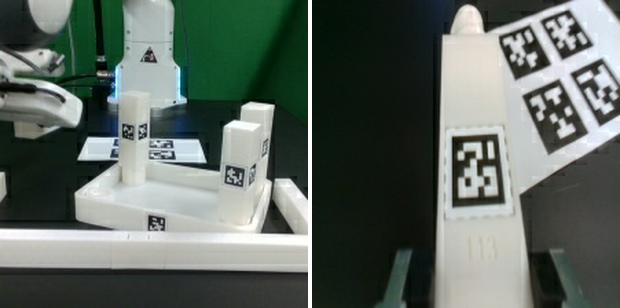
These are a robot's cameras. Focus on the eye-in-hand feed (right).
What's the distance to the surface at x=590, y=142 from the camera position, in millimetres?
211 mm
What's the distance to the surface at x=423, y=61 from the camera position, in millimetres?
251 mm
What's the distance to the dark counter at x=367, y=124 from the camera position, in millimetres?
214 mm
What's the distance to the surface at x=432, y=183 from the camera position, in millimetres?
191 mm
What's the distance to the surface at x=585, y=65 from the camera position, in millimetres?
253 mm
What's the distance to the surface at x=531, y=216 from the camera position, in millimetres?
180 mm
